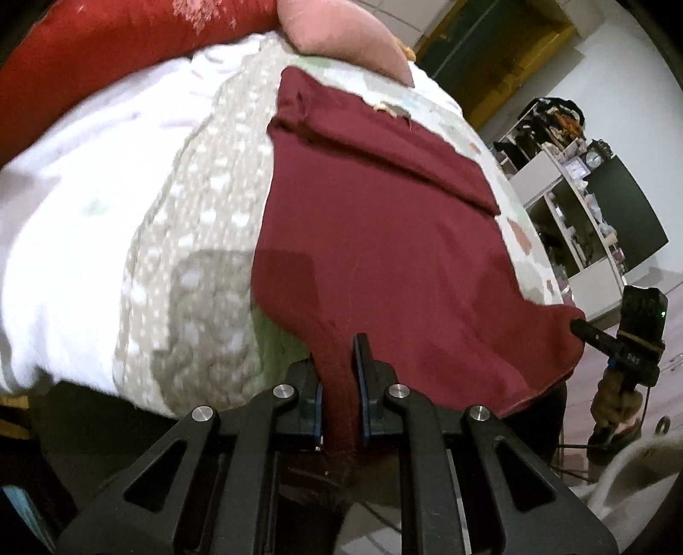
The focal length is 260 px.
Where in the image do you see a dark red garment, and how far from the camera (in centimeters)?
[376,238], 23.3 centimeters

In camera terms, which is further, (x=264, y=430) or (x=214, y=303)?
(x=214, y=303)

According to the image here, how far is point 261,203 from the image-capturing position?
0.20 meters

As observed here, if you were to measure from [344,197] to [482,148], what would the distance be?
63.7 cm

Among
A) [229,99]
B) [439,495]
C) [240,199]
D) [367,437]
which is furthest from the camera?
[229,99]

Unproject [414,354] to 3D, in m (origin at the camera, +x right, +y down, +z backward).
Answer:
(0.060, 0.058, -0.194)

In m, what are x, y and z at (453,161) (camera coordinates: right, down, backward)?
(0.194, -0.198, -0.377)

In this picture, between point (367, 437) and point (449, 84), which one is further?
point (449, 84)

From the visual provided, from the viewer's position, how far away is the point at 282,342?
0.16 metres

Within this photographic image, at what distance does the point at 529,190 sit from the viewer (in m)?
1.42

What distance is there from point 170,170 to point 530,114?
8.804ft

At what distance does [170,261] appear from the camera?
14.5cm

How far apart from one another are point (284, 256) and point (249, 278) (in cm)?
3.0

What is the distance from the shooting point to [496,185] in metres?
0.51

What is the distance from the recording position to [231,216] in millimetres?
186

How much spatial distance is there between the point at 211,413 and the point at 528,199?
2.04 meters

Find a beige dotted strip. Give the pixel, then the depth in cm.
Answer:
(200, 238), 16.5 cm

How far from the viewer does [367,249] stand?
0.729ft

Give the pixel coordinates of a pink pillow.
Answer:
[350,33]

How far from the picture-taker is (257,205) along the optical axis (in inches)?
7.95
